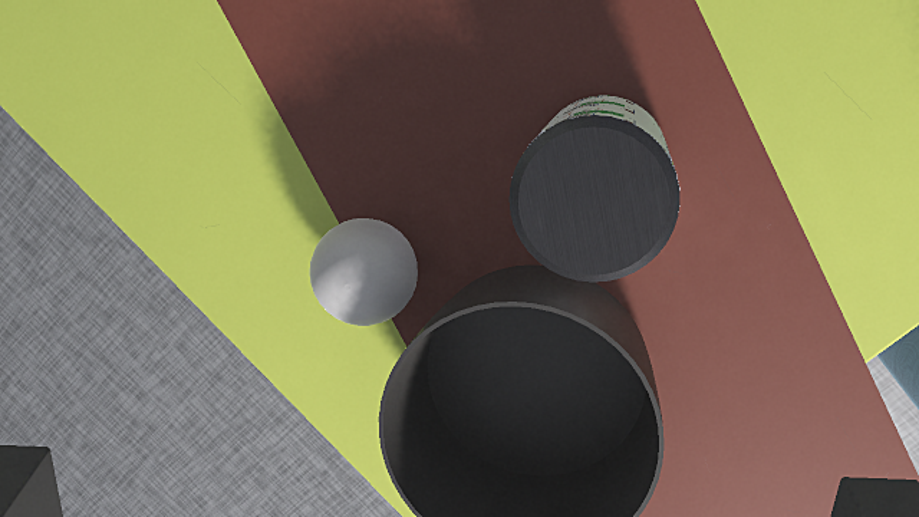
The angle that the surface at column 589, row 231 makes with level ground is 0 deg.
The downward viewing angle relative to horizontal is 72 deg.
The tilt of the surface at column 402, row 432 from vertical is 2 deg.
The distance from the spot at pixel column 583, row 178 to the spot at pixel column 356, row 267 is 14.4 centimetres.
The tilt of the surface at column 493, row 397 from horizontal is 0 deg.
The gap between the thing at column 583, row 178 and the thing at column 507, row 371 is 2.5 centimetres.
